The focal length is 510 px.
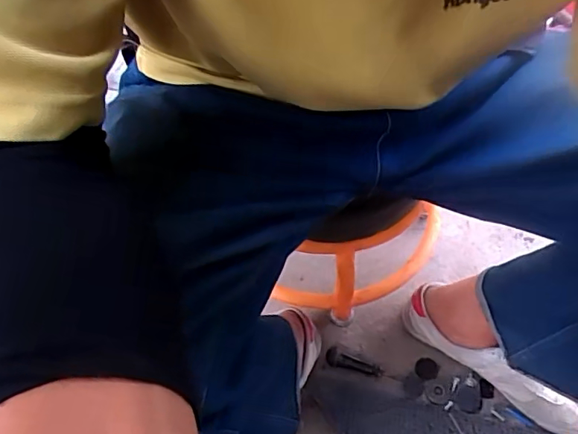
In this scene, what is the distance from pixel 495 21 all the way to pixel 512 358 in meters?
0.40

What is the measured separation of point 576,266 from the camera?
51.5 cm

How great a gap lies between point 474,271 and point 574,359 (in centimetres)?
25.7

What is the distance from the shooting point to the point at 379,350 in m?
0.69

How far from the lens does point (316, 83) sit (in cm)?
32.8

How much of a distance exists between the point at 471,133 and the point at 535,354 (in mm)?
270

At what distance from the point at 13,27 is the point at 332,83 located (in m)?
0.18

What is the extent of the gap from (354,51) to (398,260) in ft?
1.61

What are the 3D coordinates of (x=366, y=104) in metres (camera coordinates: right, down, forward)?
(0.057, -0.082, 0.368)

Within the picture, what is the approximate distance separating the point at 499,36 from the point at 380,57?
7.2 cm

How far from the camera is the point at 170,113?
42.3 centimetres

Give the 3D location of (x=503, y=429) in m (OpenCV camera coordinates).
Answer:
(0.264, 0.262, 0.622)

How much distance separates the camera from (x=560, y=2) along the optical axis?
0.28m

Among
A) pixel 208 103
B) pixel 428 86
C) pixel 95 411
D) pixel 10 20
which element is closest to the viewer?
pixel 95 411

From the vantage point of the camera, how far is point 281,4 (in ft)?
0.85

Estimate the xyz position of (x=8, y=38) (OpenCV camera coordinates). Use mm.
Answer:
(-117, -75, 212)

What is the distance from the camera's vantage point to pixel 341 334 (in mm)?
707

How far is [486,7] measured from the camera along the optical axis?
0.28 metres

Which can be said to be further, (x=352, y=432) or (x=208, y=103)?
(x=352, y=432)

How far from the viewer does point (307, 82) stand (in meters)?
0.33

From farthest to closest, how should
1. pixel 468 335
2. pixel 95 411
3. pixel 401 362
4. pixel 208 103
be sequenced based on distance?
pixel 401 362 → pixel 468 335 → pixel 208 103 → pixel 95 411

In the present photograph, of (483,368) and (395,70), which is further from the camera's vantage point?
(483,368)

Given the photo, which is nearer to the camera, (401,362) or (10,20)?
(10,20)
